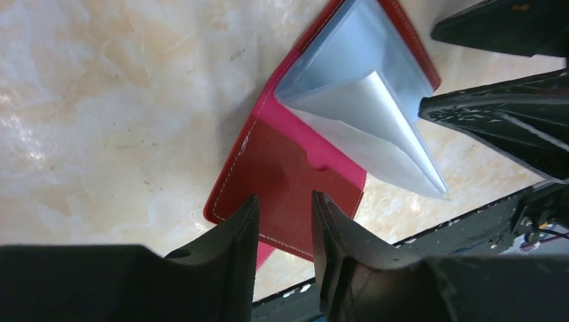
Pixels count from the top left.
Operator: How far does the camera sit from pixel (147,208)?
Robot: 16.4 cm.
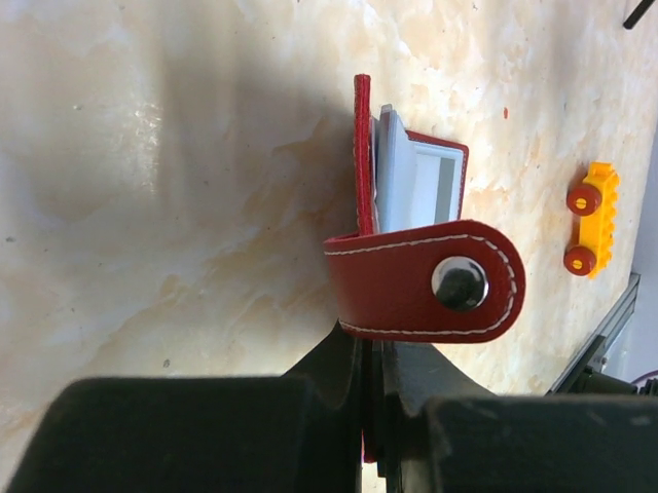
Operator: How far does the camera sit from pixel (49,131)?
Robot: 11.4 cm.
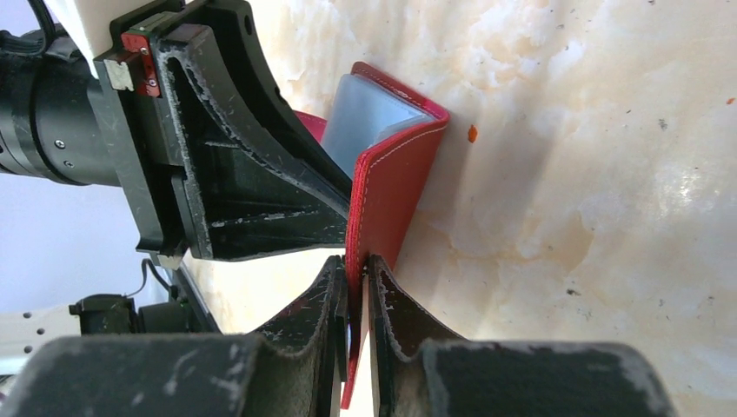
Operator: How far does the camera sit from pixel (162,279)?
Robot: 62.7 cm.
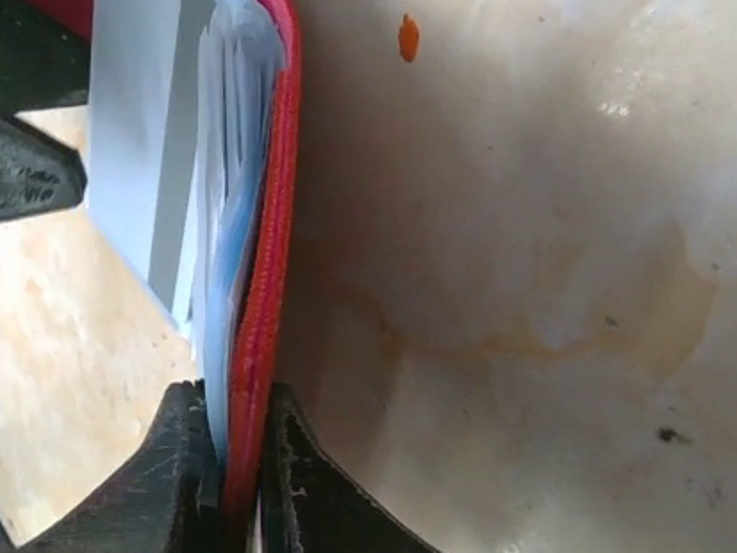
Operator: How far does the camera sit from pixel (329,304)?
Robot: 16.0 cm.
